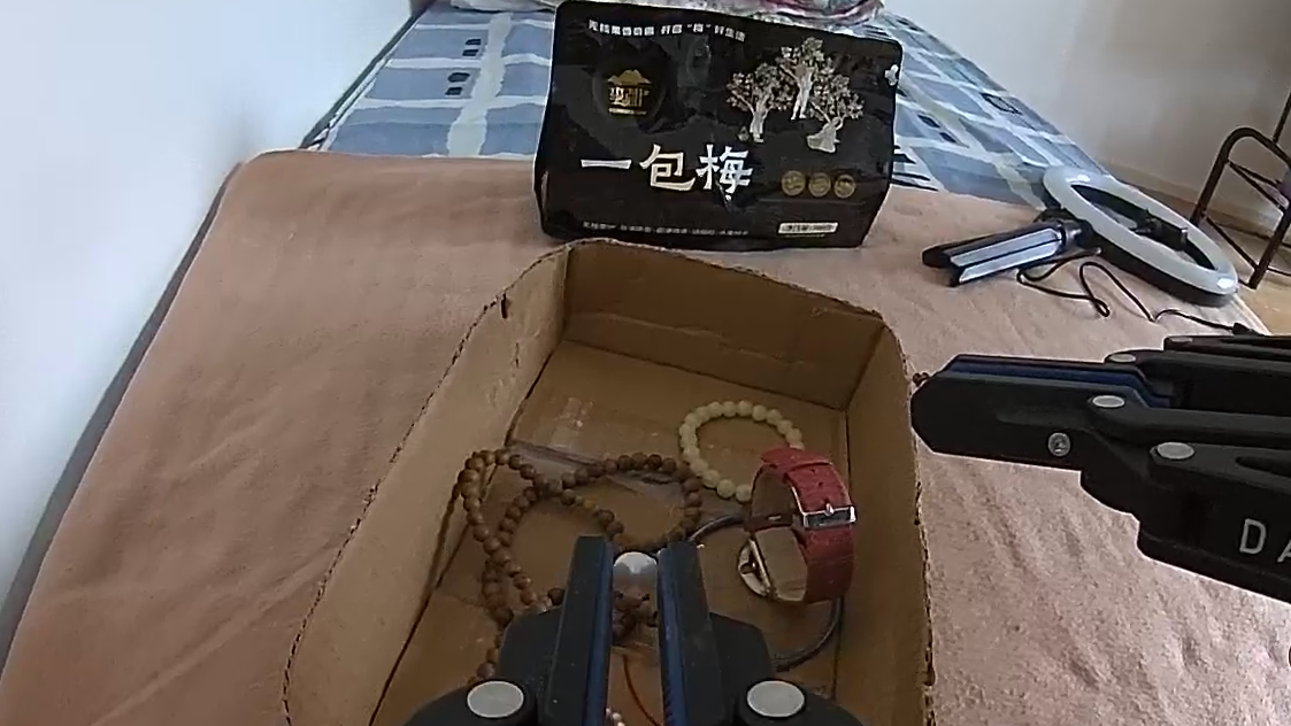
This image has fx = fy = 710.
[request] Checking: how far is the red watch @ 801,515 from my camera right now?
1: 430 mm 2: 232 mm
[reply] 2
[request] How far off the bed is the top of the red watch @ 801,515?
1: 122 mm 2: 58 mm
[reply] 2
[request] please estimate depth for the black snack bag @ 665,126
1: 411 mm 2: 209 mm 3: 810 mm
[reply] 1
